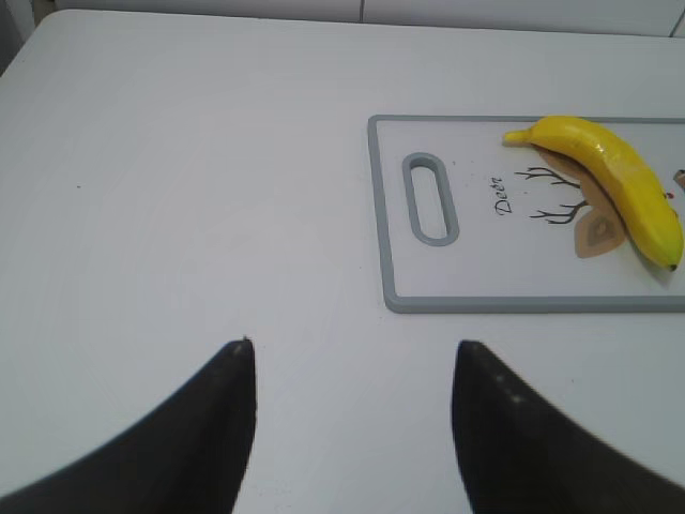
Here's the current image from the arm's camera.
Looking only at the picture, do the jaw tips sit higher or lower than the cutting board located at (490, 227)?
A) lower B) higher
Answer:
A) lower
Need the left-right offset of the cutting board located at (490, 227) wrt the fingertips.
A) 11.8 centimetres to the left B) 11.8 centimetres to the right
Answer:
B) 11.8 centimetres to the right
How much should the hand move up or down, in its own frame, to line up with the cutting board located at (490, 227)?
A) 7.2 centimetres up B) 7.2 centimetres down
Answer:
B) 7.2 centimetres down
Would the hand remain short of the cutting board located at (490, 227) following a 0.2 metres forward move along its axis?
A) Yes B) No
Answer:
A) Yes
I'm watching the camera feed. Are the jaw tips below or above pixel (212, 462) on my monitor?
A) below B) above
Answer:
B) above
